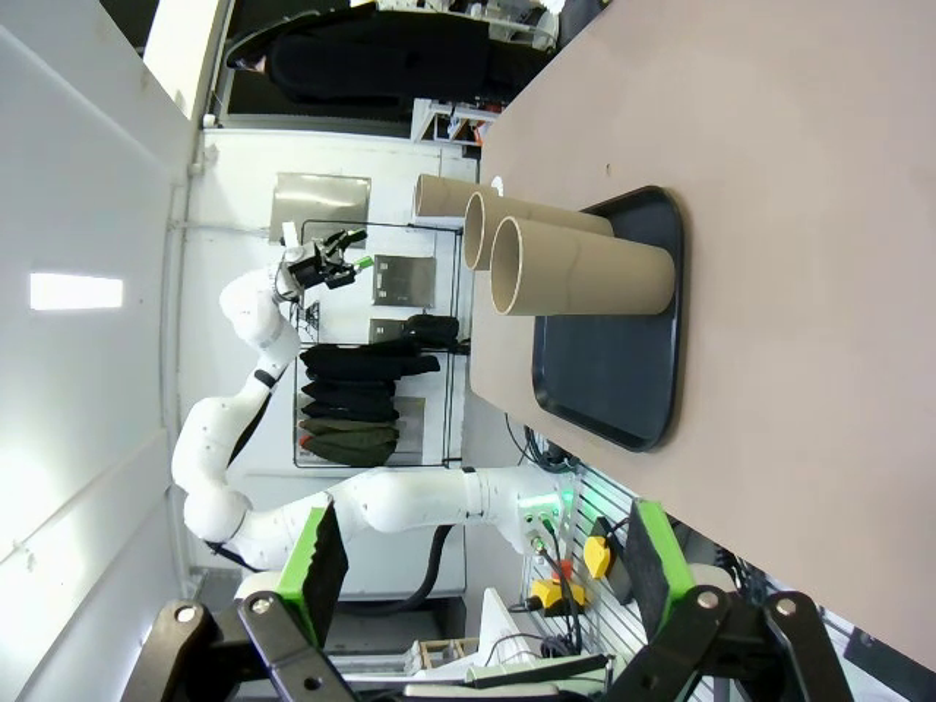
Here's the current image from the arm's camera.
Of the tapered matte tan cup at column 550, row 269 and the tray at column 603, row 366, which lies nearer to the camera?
The tapered matte tan cup.

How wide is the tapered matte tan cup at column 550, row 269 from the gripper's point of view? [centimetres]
Roughly 7.1 centimetres.

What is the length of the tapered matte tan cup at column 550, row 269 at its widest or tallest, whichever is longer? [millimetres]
Roughly 171 millimetres.

